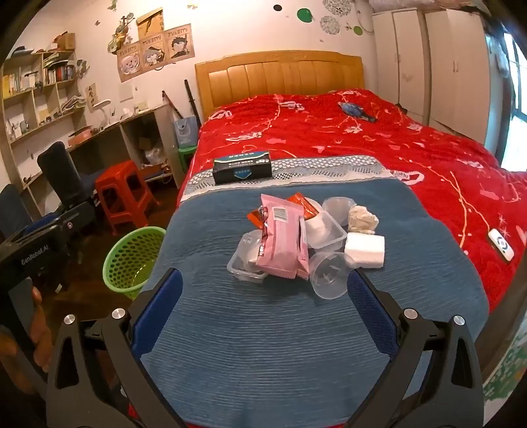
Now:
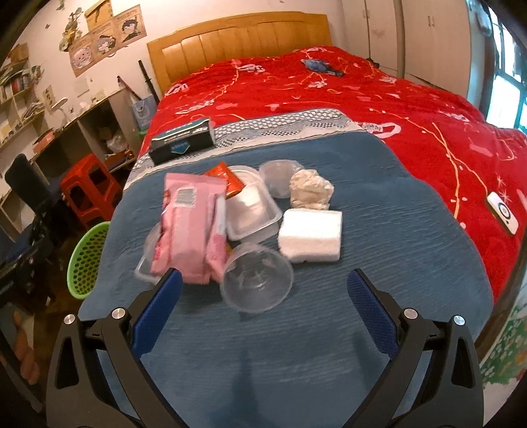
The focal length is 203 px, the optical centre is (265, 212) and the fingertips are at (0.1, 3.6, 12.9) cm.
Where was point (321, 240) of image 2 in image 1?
[373, 253]
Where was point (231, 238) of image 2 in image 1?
[312, 247]
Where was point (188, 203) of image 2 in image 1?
[283, 219]
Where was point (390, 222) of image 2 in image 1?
[413, 246]
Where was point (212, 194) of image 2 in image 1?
[297, 215]
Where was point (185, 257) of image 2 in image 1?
[283, 257]
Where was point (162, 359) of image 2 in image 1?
[246, 340]
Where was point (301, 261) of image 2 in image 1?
[357, 267]
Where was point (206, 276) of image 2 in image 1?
[294, 273]
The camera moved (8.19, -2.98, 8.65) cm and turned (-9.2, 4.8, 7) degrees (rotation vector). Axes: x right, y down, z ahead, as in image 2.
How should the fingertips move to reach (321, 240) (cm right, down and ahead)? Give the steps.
In image 1: (373, 253)
Lens distortion: too large to triangulate
Estimated depth ≈ 18.8 cm
Right of the camera ≈ 5.4 cm
Down from the camera ≈ 2.7 cm
From the fingertips = (right, down, depth) - fingertips = (5.4, 2.7, 18.8) - (0.1, 3.6, 12.9) = (5.3, -0.9, 5.9) cm
Between the fingers? no
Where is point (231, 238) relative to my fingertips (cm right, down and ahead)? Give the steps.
In image 1: (312, 247)
Lens distortion: small
Without the rotation = (312, 247) rotated by (9.2, -4.8, -7) degrees = (296, 209)
Disparity in x = 296 - 231 = 65 px
Pixels from centre = 296 - 265 = 31 px
Depth = (focal length * move right - pixels from centre * move ahead) / disparity = (203 * 8.19 - 31 * 8.65) / 65 = (1662.57 - 268.15) / 65 = 1394.42 / 65 = 21.5 cm
Right of the camera = (x - centre x) * depth / focal length = (231 - 265) * 21.5 / 203 = -3.6 cm
Down from the camera = (y - centre y) * depth / focal length = (238 - 212) * 21.5 / 203 = 2.8 cm
From the fingertips = (right, down, depth) - fingertips = (-3.6, 2.8, 21.5) - (0.1, 3.6, 12.9) = (-3.7, -0.8, 8.6) cm
Between the fingers? no
